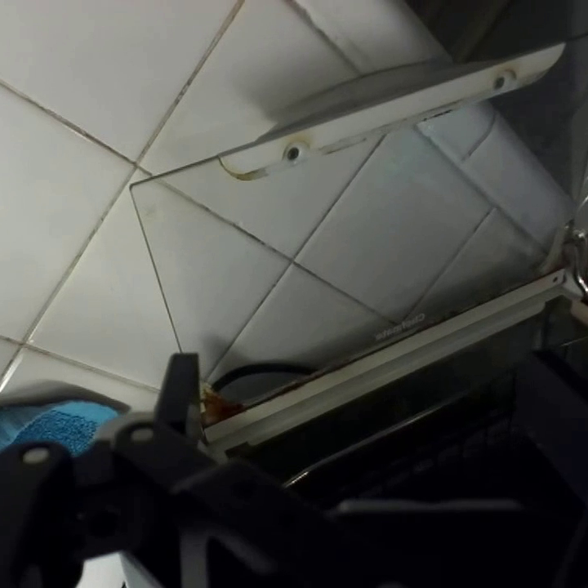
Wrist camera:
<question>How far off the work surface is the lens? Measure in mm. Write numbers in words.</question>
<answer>Two hundred eighty-two millimetres.</answer>
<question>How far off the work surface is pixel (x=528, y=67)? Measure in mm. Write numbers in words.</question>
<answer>Thirty-seven millimetres.</answer>
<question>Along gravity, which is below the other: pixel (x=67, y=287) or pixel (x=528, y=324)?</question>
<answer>Pixel (x=67, y=287).</answer>
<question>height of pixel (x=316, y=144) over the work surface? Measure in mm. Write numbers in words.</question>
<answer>Thirty-seven millimetres.</answer>
